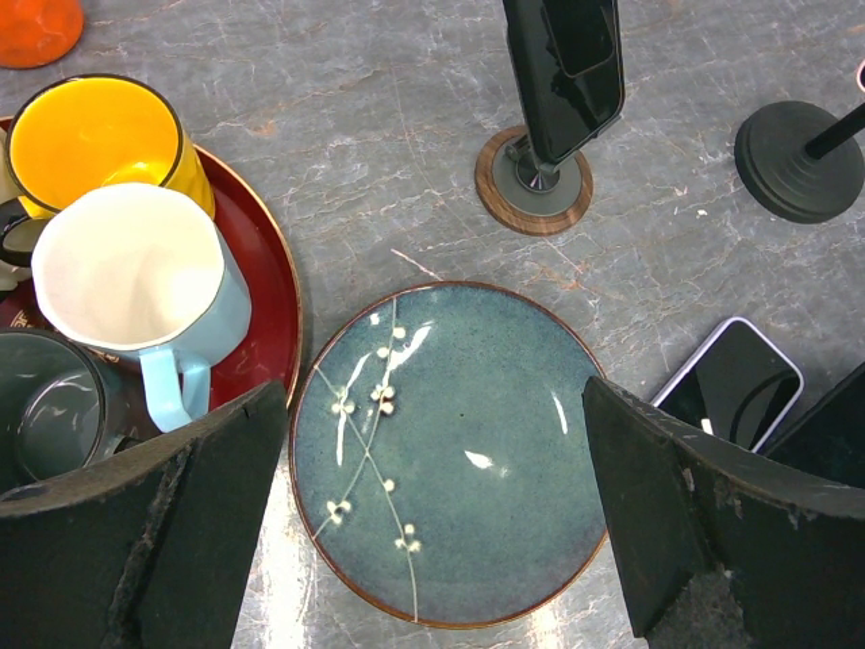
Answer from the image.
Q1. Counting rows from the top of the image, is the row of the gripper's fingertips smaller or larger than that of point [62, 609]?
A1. Smaller.

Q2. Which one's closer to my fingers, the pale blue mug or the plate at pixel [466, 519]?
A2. The pale blue mug.

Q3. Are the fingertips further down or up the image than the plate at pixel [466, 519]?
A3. Up.

